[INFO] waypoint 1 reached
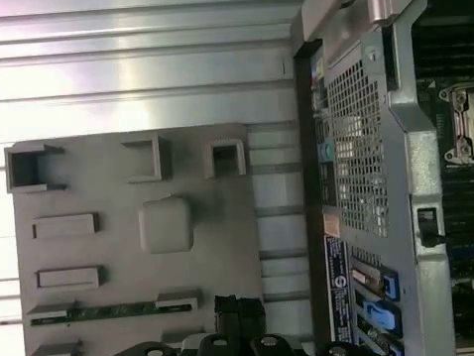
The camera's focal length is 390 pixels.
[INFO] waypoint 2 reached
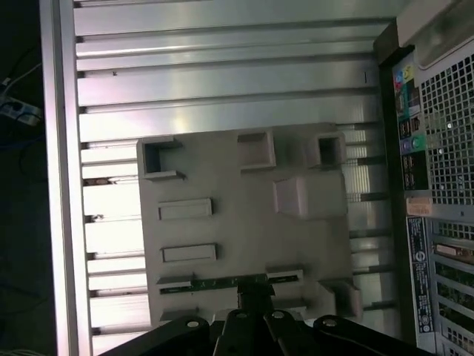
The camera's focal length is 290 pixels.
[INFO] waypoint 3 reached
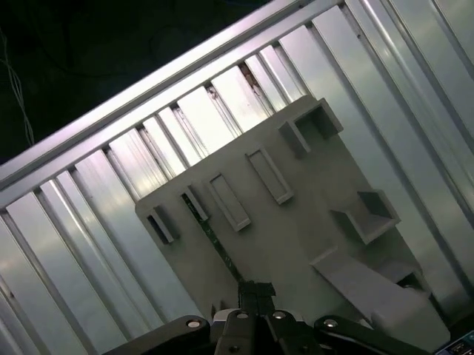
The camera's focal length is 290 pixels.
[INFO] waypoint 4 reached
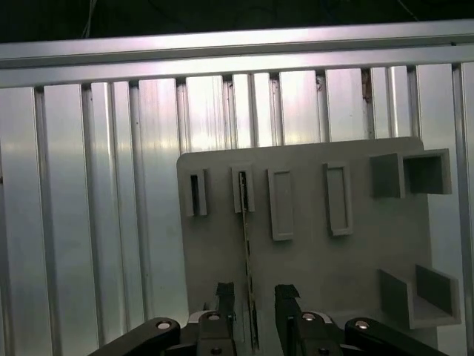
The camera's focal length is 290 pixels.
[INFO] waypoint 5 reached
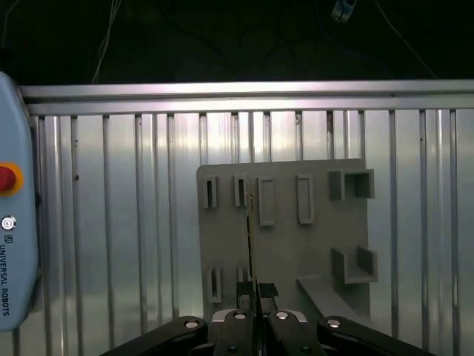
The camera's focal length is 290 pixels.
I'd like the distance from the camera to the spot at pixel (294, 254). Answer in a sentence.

The spot at pixel (294, 254) has a depth from the camera of 36.0 cm.

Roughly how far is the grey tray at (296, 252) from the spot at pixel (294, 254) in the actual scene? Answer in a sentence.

Measured point to point, the grey tray at (296, 252) and the spot at pixel (294, 254) are 0.4 cm apart.

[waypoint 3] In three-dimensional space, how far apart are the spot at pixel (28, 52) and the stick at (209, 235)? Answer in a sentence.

distance from the spot at pixel (28, 52) to the stick at (209, 235) is roughly 125.7 cm

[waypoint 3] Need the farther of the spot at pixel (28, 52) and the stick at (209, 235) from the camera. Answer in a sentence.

Of the spot at pixel (28, 52) and the stick at (209, 235), the camera is farther from the spot at pixel (28, 52).

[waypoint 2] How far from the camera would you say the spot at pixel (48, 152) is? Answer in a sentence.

As far as I can tell, the spot at pixel (48, 152) is 31.5 cm from the camera.

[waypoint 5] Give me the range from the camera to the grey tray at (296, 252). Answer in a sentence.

The camera is separated from the grey tray at (296, 252) by 36.0 cm.

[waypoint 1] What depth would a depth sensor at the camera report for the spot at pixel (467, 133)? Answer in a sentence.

The distance from the camera to the spot at pixel (467, 133) is 36.1 cm.

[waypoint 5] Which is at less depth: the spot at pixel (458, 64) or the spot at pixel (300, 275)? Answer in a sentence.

Comparing how far the spot at pixel (458, 64) and the spot at pixel (300, 275) are from the camera, the nearer is the spot at pixel (300, 275).

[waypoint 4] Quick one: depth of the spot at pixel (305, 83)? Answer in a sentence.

The distance from the camera to the spot at pixel (305, 83) is 25.0 cm.

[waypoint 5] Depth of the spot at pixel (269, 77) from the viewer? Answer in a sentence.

The photo places the spot at pixel (269, 77) at a depth of 118.3 cm.

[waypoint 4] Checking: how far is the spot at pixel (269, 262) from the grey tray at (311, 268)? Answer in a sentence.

Measured point to point, the spot at pixel (269, 262) and the grey tray at (311, 268) are 3.5 cm apart.

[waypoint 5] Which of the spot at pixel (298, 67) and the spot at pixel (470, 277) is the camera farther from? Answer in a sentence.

Comparing the spot at pixel (298, 67) with the spot at pixel (470, 277), the object at greater depth is the spot at pixel (298, 67).

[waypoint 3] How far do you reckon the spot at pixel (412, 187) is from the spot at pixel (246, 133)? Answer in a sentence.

The vector from the spot at pixel (412, 187) to the spot at pixel (246, 133) has a length of 17.7 cm.

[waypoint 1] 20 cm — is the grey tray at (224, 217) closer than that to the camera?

no

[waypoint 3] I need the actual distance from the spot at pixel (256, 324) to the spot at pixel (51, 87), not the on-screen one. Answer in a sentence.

In the real scene, the spot at pixel (256, 324) and the spot at pixel (51, 87) are separated by 128.9 cm, point to point.

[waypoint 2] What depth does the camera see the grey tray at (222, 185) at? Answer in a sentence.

Measured from the camera, the grey tray at (222, 185) is 31.1 cm away.

